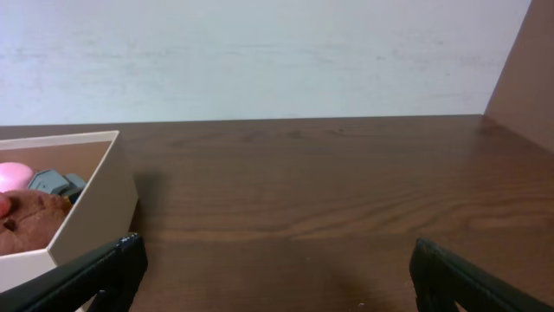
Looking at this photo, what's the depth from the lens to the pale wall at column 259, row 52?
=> I'd say 0.546 m.
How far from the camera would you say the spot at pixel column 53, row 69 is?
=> Around 0.523 m.
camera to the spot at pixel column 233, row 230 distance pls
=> Maybe 0.336 m.
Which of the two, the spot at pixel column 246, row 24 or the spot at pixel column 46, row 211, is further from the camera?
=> The spot at pixel column 246, row 24.
